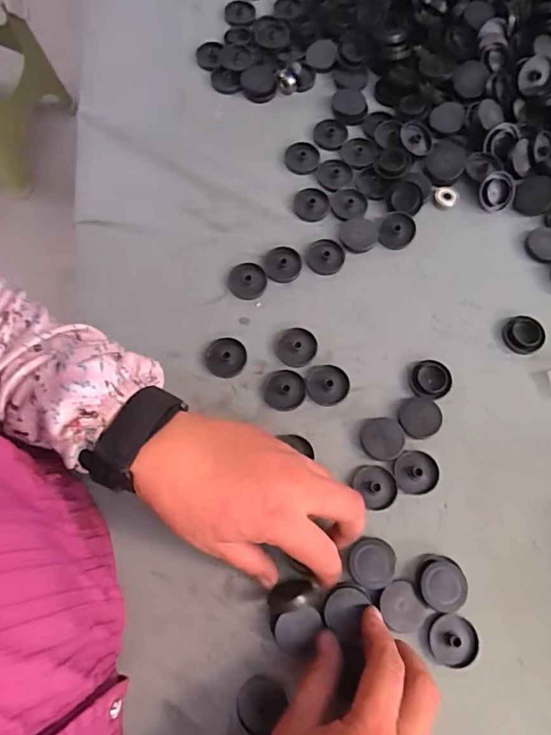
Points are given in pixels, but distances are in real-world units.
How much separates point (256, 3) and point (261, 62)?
88 mm

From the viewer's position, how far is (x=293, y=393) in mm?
387

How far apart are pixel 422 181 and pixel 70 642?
0.436 metres

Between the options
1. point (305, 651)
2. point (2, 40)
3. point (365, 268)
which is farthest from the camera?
point (2, 40)

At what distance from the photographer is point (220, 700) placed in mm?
313

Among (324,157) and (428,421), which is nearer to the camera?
(428,421)

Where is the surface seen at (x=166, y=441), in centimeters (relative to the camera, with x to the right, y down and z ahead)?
(-6.4, 4.3, 28.5)

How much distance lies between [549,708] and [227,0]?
70.1 centimetres

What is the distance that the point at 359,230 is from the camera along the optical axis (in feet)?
1.441

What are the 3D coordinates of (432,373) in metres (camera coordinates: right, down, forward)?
(0.127, 0.005, 0.390)

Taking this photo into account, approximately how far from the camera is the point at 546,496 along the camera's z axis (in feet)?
1.184

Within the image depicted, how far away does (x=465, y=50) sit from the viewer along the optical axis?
47.4 centimetres

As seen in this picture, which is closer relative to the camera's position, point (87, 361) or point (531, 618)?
point (87, 361)

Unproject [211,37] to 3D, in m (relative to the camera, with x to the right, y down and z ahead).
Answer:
(-0.065, -0.333, 0.513)

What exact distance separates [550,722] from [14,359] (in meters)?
0.411

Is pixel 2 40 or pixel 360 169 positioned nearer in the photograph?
pixel 360 169

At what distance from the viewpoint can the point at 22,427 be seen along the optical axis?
29.1cm

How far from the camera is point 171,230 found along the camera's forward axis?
443 mm

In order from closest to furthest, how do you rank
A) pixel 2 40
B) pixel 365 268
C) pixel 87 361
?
pixel 87 361, pixel 365 268, pixel 2 40

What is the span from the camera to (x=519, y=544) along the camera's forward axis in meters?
0.350

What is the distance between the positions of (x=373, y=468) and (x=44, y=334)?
244 millimetres

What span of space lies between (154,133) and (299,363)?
0.271 metres

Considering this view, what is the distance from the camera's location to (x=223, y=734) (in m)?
0.304
